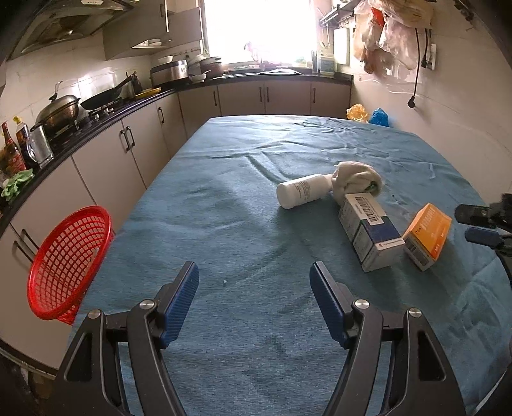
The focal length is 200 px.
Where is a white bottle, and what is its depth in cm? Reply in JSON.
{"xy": [302, 191], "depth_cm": 21.0}
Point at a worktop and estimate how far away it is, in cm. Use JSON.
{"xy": [243, 205], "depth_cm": 23.3}
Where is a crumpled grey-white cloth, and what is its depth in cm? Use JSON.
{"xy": [355, 179], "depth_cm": 18.9}
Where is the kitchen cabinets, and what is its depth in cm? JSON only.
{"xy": [106, 166], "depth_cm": 74.0}
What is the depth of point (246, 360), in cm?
11.0
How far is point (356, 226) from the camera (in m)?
0.168
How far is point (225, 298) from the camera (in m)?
0.149
